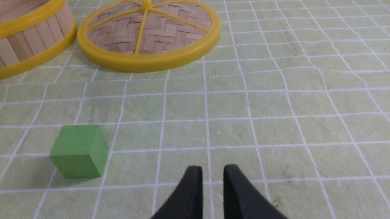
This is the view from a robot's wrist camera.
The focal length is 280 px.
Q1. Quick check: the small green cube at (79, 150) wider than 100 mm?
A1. Nope.

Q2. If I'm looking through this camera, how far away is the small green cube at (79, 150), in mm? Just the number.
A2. 231

